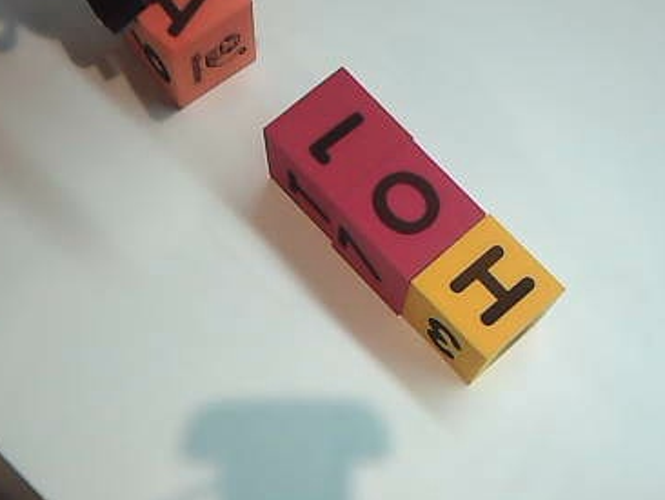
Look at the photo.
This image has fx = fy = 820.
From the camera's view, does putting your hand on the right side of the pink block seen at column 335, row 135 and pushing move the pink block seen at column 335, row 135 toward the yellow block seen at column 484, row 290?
no
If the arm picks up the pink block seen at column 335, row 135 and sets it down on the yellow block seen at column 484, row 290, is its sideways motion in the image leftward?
no
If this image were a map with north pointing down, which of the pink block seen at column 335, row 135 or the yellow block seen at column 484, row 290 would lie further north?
the yellow block
